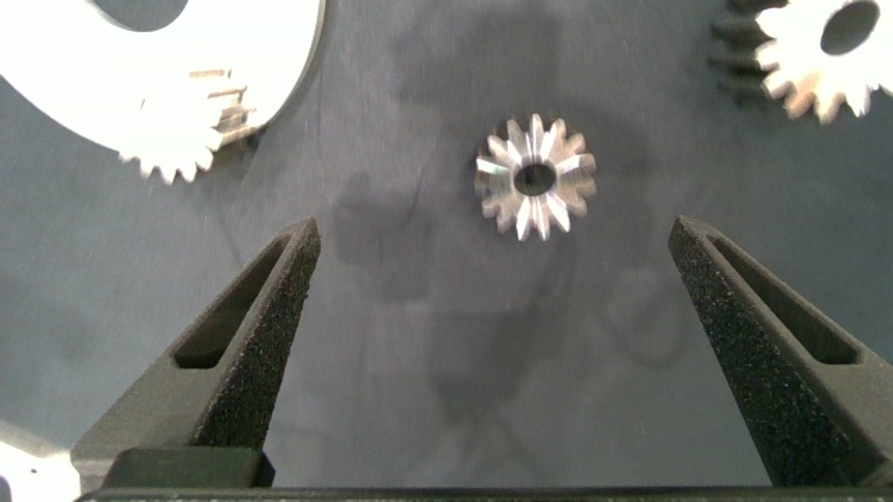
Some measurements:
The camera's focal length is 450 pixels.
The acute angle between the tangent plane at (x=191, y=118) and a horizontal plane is 21°.
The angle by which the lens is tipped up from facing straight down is 24°.
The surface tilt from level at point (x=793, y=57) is 4°.
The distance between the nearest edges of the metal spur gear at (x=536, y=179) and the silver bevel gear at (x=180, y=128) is 82 mm.
